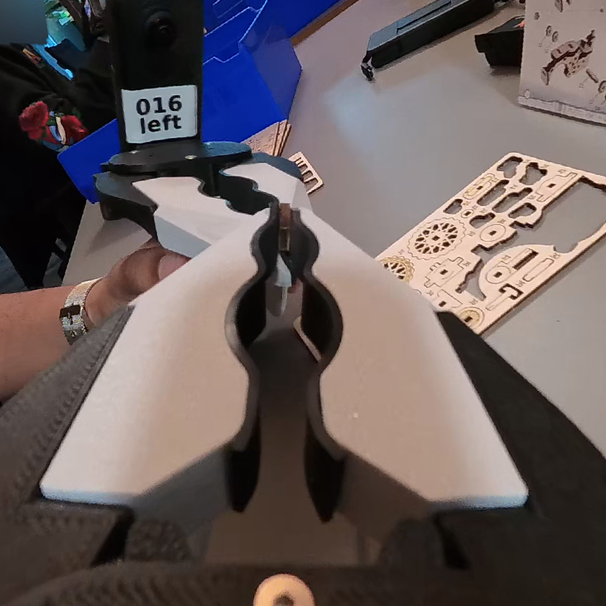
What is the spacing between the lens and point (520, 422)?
76 millimetres

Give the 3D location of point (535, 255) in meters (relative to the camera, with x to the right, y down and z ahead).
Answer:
(0.108, -0.024, 0.240)

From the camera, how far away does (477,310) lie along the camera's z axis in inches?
9.23

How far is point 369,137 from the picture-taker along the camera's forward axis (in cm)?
42.3

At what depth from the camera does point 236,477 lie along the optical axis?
0.074m

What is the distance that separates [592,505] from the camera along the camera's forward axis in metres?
0.067

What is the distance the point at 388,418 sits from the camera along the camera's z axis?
0.250 ft

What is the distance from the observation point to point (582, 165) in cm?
26.6

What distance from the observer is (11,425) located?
74 millimetres

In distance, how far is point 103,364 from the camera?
0.083m
